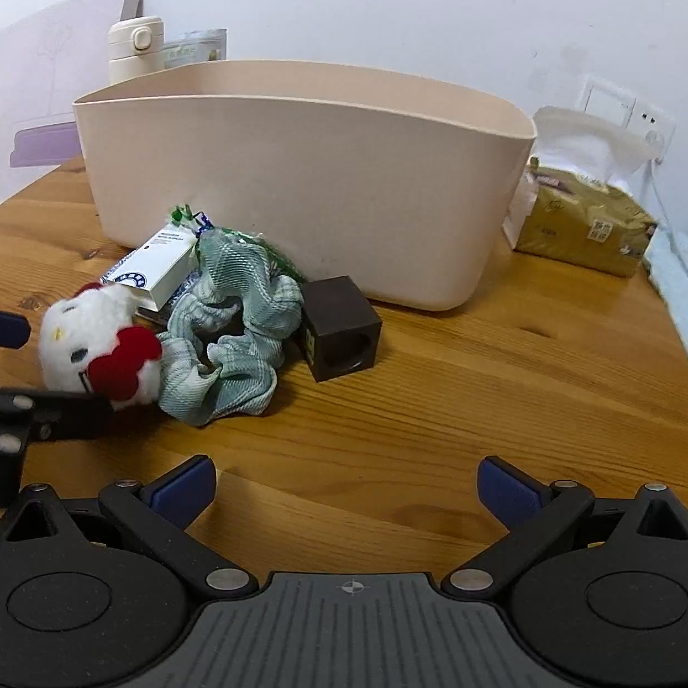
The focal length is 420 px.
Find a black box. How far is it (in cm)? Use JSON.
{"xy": [339, 332], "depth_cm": 18.1}
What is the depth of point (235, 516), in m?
0.15
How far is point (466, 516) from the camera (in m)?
0.16
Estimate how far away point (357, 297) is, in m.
0.20
